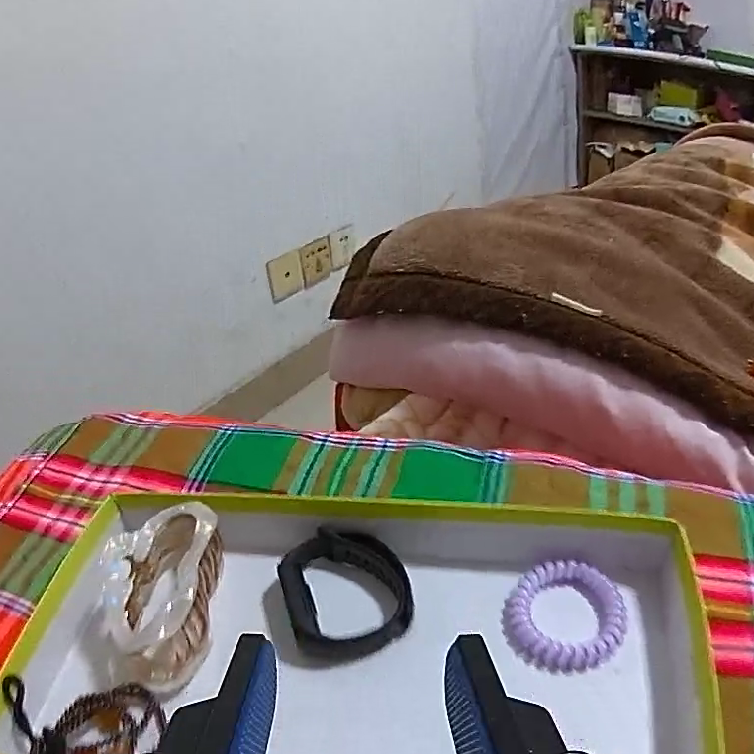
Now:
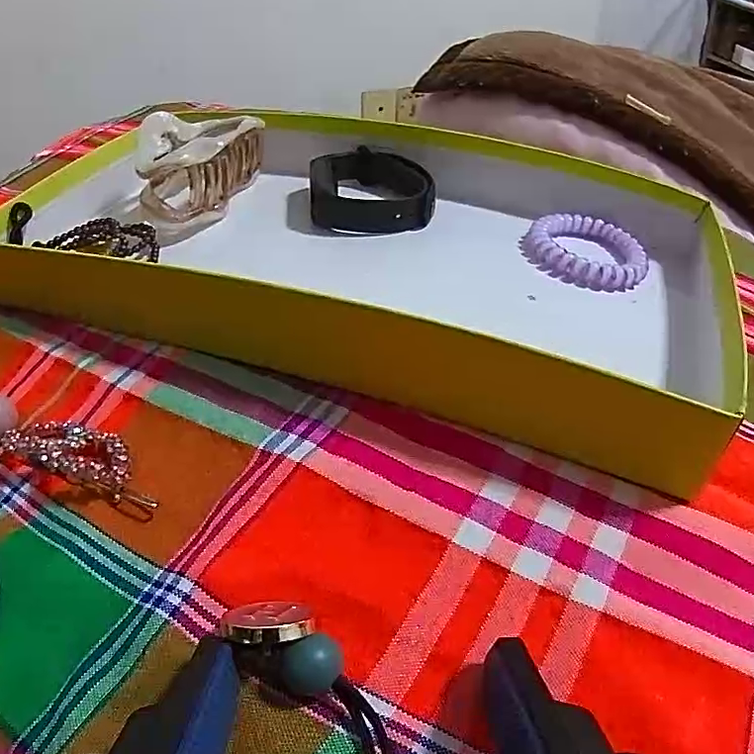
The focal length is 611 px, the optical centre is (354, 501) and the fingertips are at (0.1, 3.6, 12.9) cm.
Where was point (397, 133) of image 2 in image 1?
[352, 510]
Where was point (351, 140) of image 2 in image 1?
[308, 520]
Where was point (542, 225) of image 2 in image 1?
[519, 592]
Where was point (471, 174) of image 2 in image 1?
[438, 539]
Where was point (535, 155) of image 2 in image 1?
[497, 513]
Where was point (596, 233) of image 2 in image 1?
[571, 576]
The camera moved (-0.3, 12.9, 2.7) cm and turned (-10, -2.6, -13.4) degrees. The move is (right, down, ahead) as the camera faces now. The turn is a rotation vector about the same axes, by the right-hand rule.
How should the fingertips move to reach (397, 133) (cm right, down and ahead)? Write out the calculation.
In image 1: (352, 510)
Lens distortion: too large to triangulate
Estimated depth ≈ 24.8 cm
Right of the camera ≈ 2.0 cm
Down from the camera ≈ -17.3 cm
Offset = (right, down, depth) − fingertips = (2.0, -17.3, 24.8) − (0.1, 3.6, 12.9) = (1.9, -20.9, 11.9) cm
Would the fingertips close on that exact spot? no
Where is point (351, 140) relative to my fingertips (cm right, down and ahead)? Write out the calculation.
In image 1: (308, 520)
Lens distortion: too large to triangulate
Estimated depth ≈ 25.7 cm
Right of the camera ≈ -0.1 cm
Down from the camera ≈ -17.4 cm
Offset = (right, down, depth) − fingertips = (-0.1, -17.4, 25.7) − (0.1, 3.6, 12.9) = (-0.2, -21.0, 12.8) cm
Would the fingertips close on that exact spot? no
